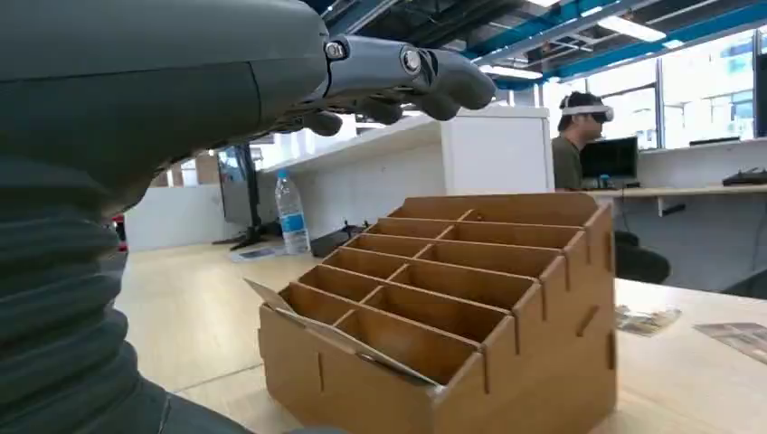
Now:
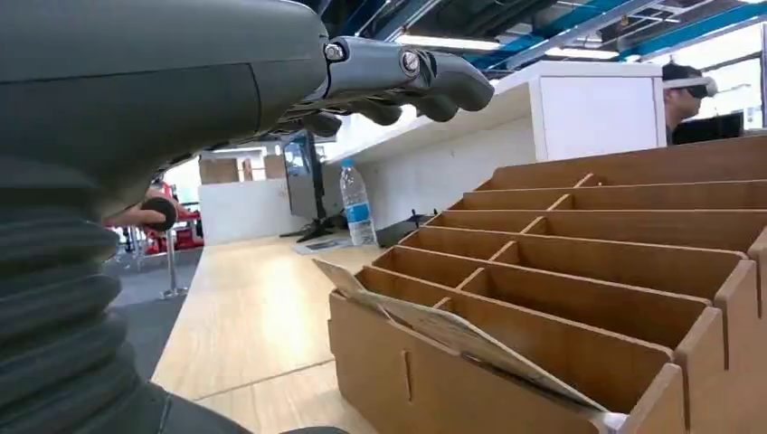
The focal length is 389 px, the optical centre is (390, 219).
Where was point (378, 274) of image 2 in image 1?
[302, 289]
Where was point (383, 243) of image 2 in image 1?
[316, 253]
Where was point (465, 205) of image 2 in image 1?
[378, 229]
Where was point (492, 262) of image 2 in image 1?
[388, 281]
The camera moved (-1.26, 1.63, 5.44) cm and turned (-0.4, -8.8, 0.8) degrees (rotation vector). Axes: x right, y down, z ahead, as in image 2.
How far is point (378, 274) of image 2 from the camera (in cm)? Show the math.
Same point in image 1: (302, 289)
Lens distortion: small
Without the rotation = (302, 289) rotated by (0.4, 8.8, -0.8) degrees = (364, 285)
Disparity in x = 364 - 378 = -14 px
Pixels from centre = 364 - 390 = -26 px
Depth = (focal length * move right - pixels from centre * move ahead) / disparity = (389 * (-1.26) - (-26) * 5.44) / (-14) = (-490.14 - (-141.44)) / (-14) = -348.7 / (-14) = 24.9 cm
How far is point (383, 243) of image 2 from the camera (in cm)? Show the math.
Same point in image 1: (316, 253)
Lens distortion: small
Without the rotation = (316, 253) rotated by (0.4, 8.8, -0.8) degrees = (377, 250)
Disparity in y = 250 - 243 = 7 px, too small to triangulate
Depth ≈ 84.4 cm
